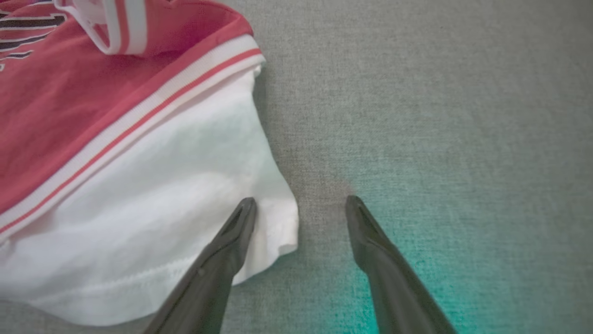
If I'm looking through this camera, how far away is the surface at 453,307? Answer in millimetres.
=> 86 millimetres
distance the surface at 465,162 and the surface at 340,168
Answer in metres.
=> 0.058 metres
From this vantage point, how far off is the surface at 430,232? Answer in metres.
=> 0.095 metres
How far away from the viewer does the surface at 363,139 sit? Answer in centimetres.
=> 11.0 centimetres
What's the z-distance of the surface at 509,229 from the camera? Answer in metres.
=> 0.093 metres
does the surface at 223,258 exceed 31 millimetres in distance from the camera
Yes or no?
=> yes
